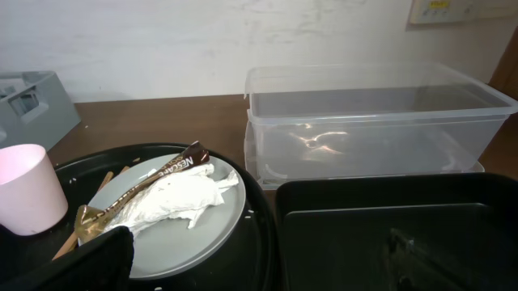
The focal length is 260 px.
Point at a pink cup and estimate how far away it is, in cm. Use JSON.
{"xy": [33, 200], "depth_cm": 27.6}
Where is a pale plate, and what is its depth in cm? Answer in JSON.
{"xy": [173, 247], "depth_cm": 27.7}
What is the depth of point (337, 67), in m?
0.44
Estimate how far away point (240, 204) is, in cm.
31.0
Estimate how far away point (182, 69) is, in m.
0.58
